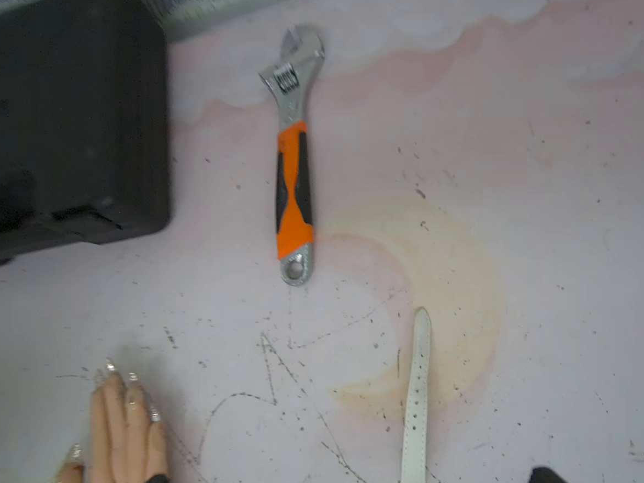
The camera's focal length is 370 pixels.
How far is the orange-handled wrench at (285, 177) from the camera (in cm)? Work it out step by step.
Real span ≈ 19.2 cm
Edge pixels: (280, 273), (293, 28)
Apparent span = √((293 - 280)² + (273 - 28)²) = 245 px
Depth = focal length · real span / apparent span = 370 · 19.2 / 245 = 29.0 cm
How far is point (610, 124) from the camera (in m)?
0.258
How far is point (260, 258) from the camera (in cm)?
29.2
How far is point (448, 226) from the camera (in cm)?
26.8
